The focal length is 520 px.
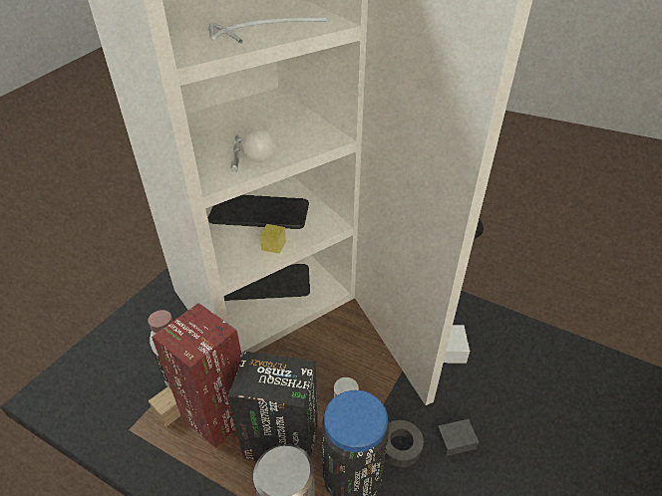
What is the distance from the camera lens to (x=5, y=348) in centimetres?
197.9

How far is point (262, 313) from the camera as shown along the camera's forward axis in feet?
2.860

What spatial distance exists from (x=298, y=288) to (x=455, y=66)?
1.708ft

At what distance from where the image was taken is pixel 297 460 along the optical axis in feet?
1.869

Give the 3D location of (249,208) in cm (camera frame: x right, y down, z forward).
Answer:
(-12.8, -6.2, 82.6)

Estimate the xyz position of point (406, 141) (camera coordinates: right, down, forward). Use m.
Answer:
(0.087, -0.122, 0.594)

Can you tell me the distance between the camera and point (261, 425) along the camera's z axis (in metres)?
0.628

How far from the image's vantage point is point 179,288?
2.886 feet

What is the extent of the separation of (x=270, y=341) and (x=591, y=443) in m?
0.501

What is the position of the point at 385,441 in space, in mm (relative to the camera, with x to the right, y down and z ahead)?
(61, 218, 573)

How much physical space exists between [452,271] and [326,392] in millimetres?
310

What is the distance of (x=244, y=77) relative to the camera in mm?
783

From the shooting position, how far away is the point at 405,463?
0.681 m

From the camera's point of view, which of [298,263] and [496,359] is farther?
[298,263]

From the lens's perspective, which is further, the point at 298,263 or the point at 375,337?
the point at 298,263

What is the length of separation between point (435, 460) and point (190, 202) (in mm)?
467

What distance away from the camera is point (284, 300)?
89.4 centimetres

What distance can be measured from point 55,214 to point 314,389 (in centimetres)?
236.6

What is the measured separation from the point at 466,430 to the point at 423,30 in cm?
51.8

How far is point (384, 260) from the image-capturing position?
2.450ft
